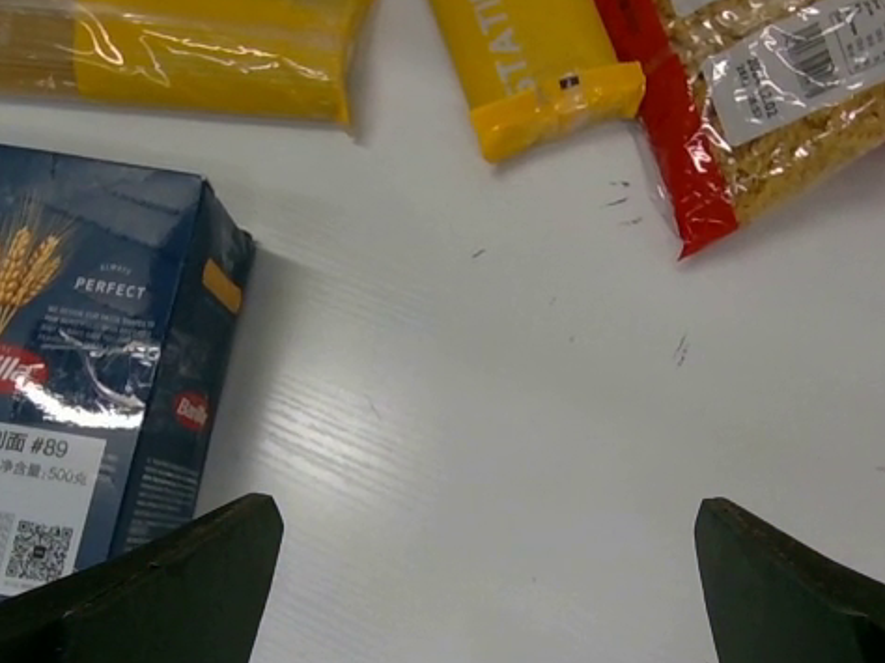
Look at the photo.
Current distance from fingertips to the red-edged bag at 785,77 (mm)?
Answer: 302 millimeters
